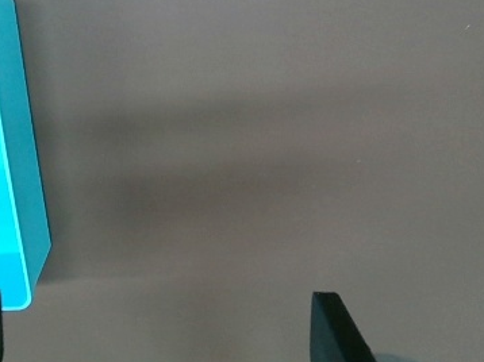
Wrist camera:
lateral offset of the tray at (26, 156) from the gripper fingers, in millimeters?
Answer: 164 mm left
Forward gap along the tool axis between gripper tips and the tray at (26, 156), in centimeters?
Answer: 38.3 cm
